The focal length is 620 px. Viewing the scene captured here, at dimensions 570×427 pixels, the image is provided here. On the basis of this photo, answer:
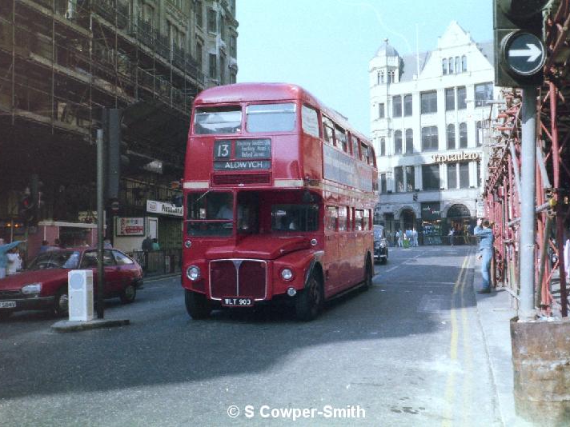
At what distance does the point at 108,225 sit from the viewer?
1090 inches

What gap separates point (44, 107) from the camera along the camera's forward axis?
2494cm

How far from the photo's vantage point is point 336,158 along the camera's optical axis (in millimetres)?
13262

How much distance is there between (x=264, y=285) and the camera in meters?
10.7

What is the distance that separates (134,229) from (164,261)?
86.8 inches

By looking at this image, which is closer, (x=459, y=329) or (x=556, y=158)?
(x=556, y=158)

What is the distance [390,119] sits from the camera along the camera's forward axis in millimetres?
66664

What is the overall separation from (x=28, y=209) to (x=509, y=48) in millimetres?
14099

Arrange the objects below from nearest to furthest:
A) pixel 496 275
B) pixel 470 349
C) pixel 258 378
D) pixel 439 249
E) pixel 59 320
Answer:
pixel 258 378
pixel 470 349
pixel 59 320
pixel 496 275
pixel 439 249

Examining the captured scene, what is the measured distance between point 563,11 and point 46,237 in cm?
2159

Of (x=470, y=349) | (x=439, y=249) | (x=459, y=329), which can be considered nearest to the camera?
(x=470, y=349)

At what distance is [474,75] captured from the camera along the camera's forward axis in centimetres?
6182

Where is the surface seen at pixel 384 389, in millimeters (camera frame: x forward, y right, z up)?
(6317, 1026, -1809)

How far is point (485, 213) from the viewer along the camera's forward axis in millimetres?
28463

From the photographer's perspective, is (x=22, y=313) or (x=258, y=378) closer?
(x=258, y=378)

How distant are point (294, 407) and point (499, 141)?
933cm

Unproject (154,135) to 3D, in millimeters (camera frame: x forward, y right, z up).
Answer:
(31480, -6661, 3974)

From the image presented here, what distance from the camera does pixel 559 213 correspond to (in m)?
6.45

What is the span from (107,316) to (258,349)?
5224 millimetres

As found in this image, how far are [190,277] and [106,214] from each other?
16911mm

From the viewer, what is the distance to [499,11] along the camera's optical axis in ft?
17.0

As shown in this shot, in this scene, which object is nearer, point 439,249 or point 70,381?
point 70,381

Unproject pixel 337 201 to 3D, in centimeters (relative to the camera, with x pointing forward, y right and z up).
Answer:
(1309, 112, 25)
